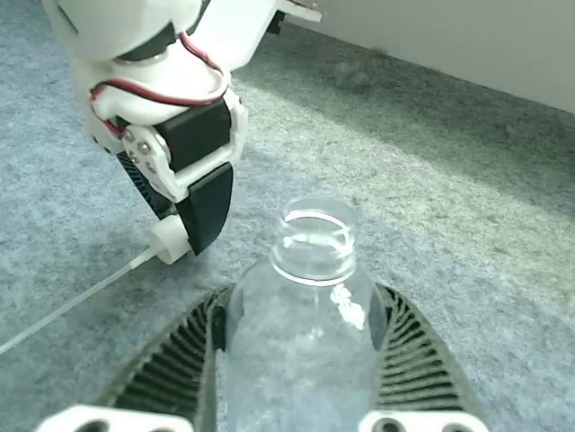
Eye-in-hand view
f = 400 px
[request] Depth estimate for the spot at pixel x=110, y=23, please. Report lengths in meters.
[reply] Roughly 0.129 m from the viewpoint.
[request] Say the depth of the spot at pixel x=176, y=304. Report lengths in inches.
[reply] Somewhere near 8.2 in.
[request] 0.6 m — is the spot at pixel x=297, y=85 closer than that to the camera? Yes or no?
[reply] Yes
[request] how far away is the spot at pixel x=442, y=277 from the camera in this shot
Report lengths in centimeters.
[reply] 23.1 cm.
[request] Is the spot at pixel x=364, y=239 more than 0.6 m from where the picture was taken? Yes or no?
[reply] No
